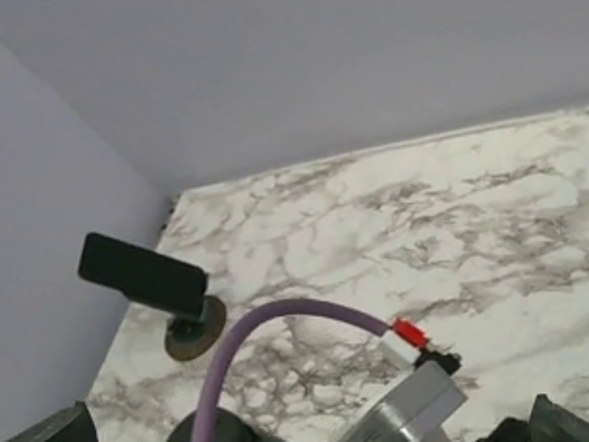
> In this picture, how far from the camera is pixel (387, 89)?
90cm
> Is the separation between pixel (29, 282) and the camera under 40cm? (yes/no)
No
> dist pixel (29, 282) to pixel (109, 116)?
26cm
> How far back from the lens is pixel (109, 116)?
110cm
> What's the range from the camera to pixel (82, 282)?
107cm
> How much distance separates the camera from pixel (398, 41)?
83cm
